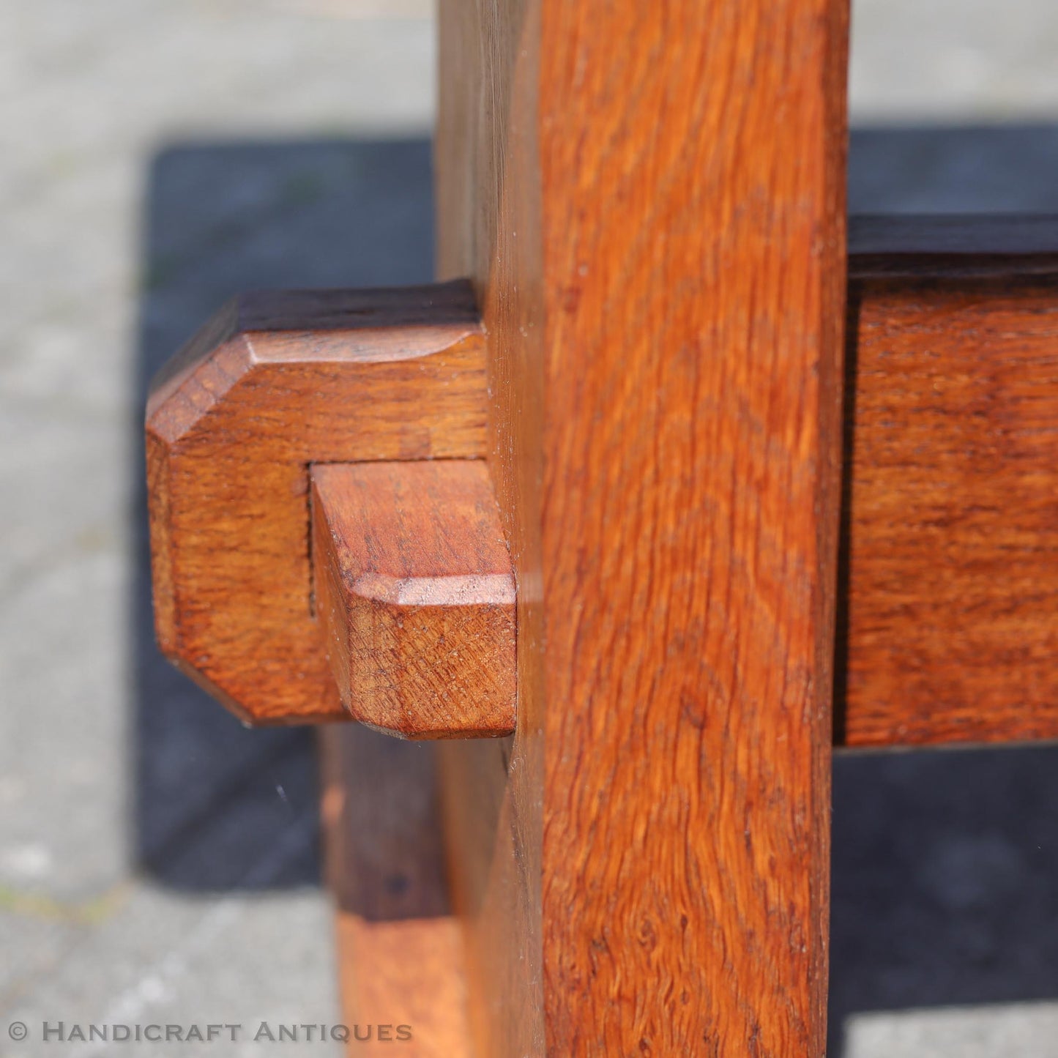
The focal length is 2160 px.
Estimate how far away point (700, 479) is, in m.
0.269
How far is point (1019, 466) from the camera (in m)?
0.310
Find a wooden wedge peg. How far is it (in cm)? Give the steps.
Location: (416, 597)
Edge pixels: (382, 463), (449, 736)
Size in pixels = √((449 - 382)² + (736 - 463)²) = 281 px
Real size ≈ 4.0 cm
Depth = focal length · real size / size in pixels = 2160 · 4.0 / 281 = 30.7 cm
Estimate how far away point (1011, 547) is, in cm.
31.4
